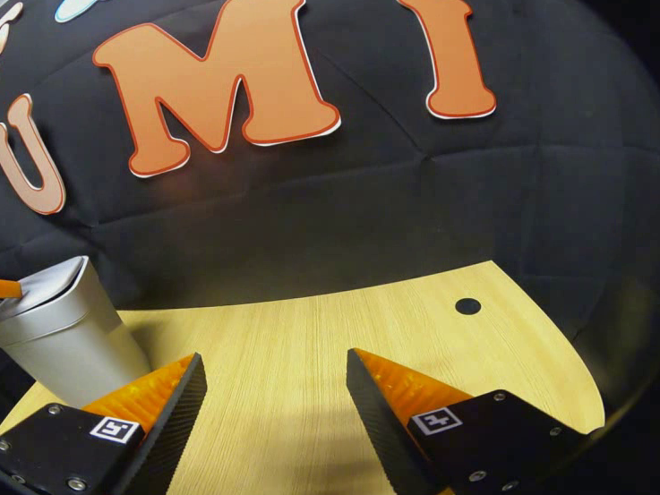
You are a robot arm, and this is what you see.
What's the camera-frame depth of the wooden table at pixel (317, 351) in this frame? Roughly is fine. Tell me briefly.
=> Estimated at 547 millimetres.
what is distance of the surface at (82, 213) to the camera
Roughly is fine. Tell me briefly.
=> 481 millimetres, roughly.
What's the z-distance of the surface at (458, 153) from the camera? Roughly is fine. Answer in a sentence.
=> I'd estimate 523 millimetres.
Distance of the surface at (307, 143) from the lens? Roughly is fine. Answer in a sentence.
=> The surface at (307, 143) sits about 480 millimetres away.
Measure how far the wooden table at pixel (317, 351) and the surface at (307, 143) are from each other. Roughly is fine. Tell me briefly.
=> ~448 millimetres
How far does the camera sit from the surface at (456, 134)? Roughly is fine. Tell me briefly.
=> About 500 millimetres.
